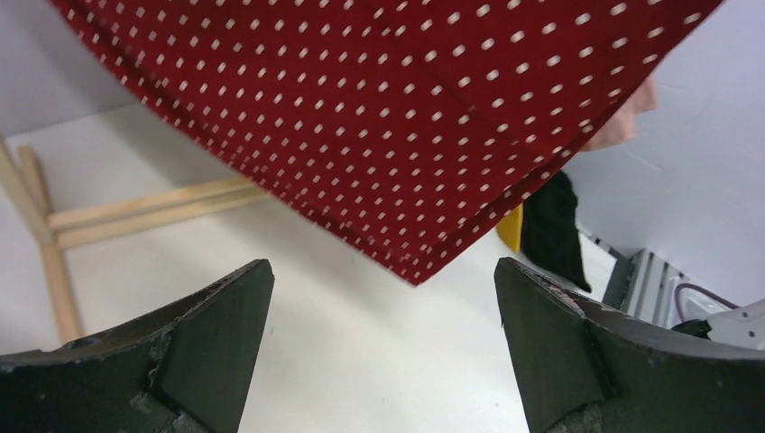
Suppose the photo fades out column by column, beginning on the left. Is the pink garment at pixel (617,131) gone before the middle of the picture?
[A] no [B] yes
[A]
If the image were rotated by four quarter turns, would the pink garment at pixel (617,131) sit on the right or left?
[A] left [B] right
[B]
